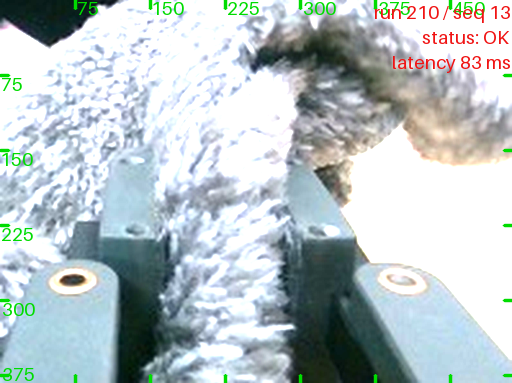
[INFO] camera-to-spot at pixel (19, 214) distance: 9 cm
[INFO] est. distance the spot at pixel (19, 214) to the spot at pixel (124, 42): 4 cm
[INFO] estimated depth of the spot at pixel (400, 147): 39 cm
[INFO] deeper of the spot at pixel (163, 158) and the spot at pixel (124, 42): the spot at pixel (124, 42)
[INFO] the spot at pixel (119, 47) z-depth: 11 cm
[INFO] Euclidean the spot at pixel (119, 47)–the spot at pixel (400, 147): 30 cm
